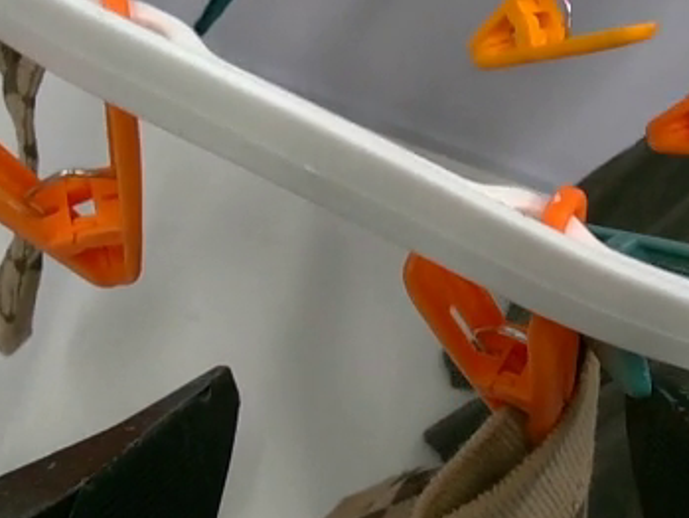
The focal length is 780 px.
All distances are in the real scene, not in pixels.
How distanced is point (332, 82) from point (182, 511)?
2.145 ft

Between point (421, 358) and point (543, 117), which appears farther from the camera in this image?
point (543, 117)

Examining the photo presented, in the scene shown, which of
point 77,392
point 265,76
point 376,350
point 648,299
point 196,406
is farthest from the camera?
point 265,76

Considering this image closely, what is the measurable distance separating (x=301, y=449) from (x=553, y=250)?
1.608 feet

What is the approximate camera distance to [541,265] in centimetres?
9.6

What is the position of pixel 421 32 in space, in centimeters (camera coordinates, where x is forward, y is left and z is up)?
(68.6, -6.9, 20.0)

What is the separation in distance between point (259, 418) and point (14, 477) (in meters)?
0.48

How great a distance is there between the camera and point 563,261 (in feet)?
0.31

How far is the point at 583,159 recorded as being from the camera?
786 millimetres

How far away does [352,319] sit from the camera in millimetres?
636

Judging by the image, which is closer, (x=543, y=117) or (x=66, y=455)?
(x=66, y=455)

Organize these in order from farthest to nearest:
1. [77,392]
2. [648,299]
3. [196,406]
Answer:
1. [77,392]
2. [196,406]
3. [648,299]

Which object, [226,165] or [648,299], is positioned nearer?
[648,299]

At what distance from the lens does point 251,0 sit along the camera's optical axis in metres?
0.68

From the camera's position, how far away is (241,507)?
0.53 meters

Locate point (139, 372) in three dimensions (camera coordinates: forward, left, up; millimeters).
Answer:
(550, 138, -78)

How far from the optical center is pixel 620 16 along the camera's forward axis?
2.124ft

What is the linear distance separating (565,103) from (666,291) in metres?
0.68

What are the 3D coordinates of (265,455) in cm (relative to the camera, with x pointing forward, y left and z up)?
(55.0, 5.4, -13.7)

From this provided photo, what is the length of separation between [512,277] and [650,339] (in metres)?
0.02

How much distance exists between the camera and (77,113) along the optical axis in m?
0.64

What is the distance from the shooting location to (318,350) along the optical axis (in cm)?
60.9

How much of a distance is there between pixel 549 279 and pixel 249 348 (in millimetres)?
505
